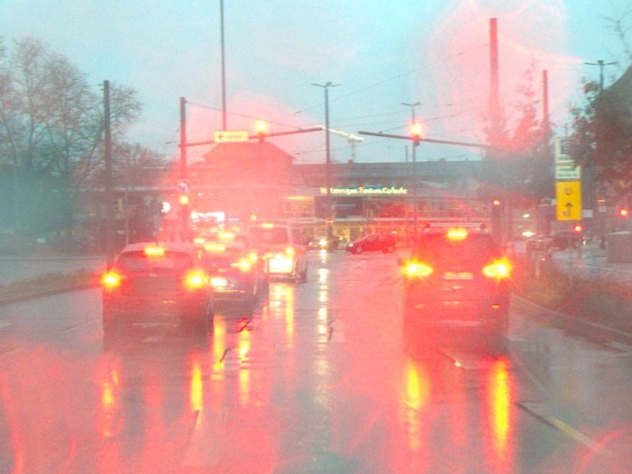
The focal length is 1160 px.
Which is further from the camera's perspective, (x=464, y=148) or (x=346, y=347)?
(x=464, y=148)

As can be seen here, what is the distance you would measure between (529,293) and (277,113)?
24.0 meters

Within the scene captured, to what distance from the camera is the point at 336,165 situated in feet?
170

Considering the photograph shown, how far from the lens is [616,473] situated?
25.8 m

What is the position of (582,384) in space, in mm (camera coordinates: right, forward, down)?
(6194, 26391, 3259)

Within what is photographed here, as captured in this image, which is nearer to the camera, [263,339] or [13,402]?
[13,402]

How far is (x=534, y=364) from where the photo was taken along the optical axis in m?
26.5

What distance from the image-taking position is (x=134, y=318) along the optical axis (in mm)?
18959

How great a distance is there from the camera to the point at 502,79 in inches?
1045

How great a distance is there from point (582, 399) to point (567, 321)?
5.84ft

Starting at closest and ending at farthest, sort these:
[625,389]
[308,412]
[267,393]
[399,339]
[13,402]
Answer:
[308,412] < [13,402] < [399,339] < [625,389] < [267,393]

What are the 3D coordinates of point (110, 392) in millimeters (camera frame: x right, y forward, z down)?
(-3267, 18937, 2373)

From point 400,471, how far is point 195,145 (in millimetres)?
44326

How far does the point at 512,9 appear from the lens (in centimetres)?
2626

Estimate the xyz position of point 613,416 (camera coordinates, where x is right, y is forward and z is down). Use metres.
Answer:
(6.80, 25.97, 3.93)

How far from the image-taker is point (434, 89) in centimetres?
2680

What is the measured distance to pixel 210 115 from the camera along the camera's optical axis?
51.3 metres

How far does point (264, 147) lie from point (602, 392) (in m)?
27.9

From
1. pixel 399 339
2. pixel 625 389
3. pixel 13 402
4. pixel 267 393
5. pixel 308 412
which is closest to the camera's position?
pixel 308 412

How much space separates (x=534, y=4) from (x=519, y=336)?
7.30 metres

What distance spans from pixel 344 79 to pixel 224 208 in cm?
759

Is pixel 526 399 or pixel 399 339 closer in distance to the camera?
pixel 399 339

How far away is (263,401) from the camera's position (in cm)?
5112
